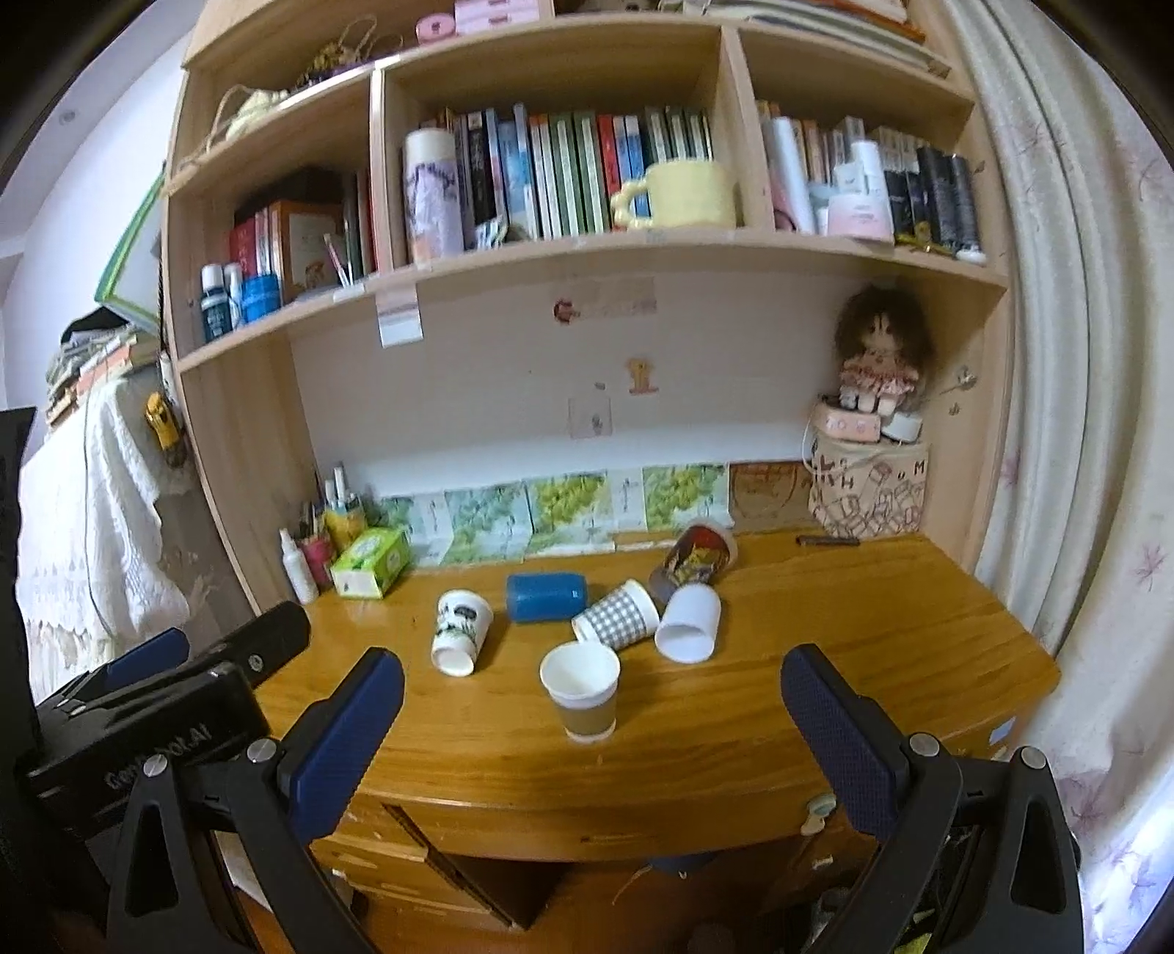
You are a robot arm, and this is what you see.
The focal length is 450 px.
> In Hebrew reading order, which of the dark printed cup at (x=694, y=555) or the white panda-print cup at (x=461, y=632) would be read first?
The dark printed cup.
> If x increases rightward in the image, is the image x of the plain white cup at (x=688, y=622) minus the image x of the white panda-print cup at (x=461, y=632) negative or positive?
Positive.
